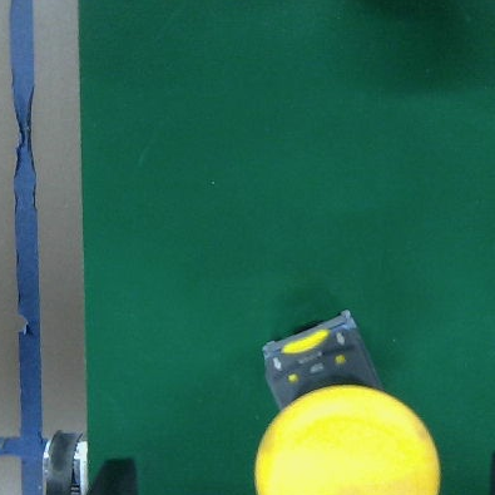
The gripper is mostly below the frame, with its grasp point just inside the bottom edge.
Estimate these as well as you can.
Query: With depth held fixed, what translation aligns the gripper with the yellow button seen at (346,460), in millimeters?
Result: 7 mm right / 14 mm up
